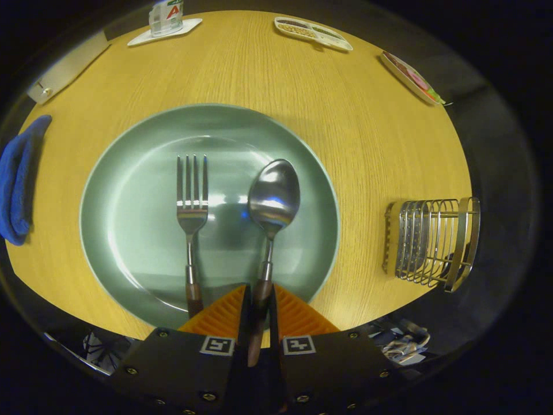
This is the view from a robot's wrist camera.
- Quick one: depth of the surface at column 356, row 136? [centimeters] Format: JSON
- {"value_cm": 19.0}
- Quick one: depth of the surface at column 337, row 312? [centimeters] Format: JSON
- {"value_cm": 18.1}
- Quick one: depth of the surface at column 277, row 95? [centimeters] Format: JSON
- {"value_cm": 16.6}
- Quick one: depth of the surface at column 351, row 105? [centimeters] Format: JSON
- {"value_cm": 19.1}
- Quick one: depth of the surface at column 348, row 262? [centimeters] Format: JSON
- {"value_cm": 18.3}
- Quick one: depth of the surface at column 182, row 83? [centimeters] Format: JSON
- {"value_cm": 14.0}
